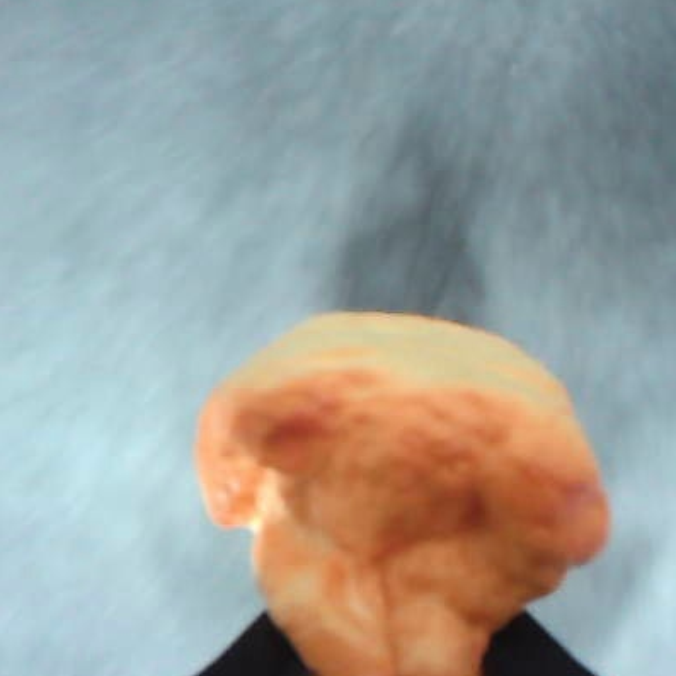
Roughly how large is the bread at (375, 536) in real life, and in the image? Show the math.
True size ≈ 4.2 cm
Opposite edges: (267, 606), (572, 410)
Apparent size = √((572 − 267)² + (606 − 410)²) = 363 px
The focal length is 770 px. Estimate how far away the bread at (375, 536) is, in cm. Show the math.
Distance = focal length × true size ÷ apparent size = 770 × 4.2 ÷ 363 = 8.9 cm
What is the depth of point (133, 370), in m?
0.146
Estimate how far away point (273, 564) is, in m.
0.085
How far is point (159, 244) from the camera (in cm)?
13.5
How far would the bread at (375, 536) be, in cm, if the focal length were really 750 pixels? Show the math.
Distance = focal length × true size ÷ apparent size = 750 × 4.2 ÷ 363 = 8.7 cm
